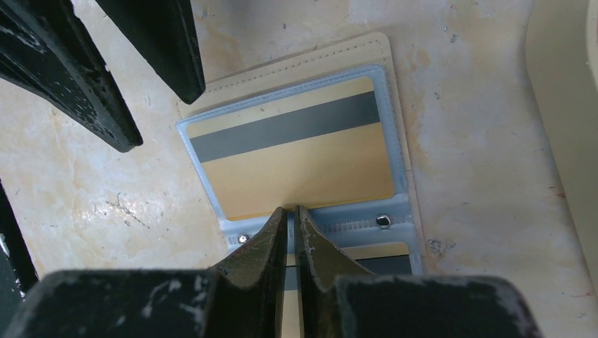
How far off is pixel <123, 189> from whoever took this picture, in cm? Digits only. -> 17.7
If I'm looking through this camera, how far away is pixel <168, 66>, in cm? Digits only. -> 11.4
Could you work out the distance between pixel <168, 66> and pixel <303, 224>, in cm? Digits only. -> 7.8
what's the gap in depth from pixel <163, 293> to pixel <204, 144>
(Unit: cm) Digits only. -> 11.3
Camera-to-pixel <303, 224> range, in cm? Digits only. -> 11.6
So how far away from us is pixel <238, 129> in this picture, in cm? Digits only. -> 13.8
